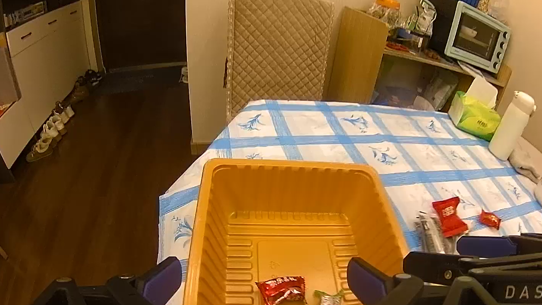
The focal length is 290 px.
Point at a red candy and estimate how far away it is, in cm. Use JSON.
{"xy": [283, 290], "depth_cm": 27.6}
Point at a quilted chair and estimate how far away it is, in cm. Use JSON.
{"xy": [278, 49], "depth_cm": 106.8}
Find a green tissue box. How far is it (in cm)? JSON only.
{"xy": [476, 117], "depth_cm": 58.1}
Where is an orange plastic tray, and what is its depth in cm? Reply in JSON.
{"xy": [287, 167], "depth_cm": 33.9}
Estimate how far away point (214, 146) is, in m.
0.465
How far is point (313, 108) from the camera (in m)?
0.589
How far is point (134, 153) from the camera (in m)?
1.611
